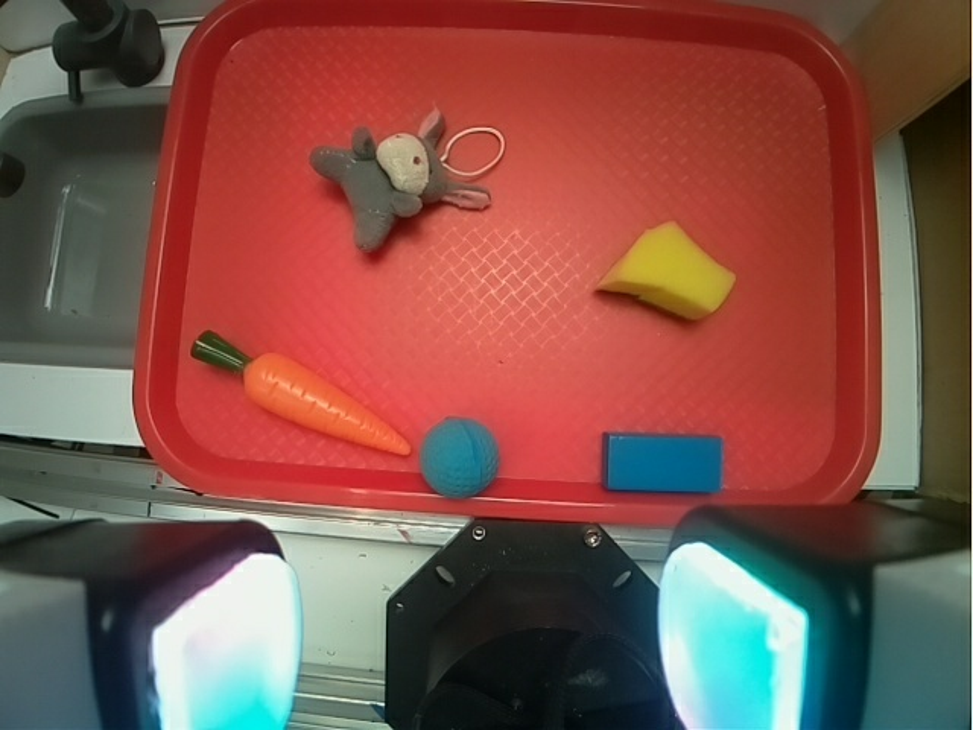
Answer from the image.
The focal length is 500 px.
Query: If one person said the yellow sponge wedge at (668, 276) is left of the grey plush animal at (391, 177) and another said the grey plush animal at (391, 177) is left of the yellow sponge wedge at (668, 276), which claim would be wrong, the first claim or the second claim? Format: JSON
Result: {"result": "the first claim"}
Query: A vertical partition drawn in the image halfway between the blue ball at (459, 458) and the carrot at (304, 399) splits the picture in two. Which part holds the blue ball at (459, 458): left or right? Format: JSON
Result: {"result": "right"}
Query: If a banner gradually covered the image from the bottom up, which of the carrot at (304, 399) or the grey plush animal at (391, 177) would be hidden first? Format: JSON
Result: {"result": "the carrot"}
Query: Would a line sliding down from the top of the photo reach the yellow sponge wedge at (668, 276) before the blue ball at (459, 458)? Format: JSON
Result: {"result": "yes"}
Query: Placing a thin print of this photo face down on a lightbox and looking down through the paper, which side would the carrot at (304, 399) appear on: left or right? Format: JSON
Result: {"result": "right"}
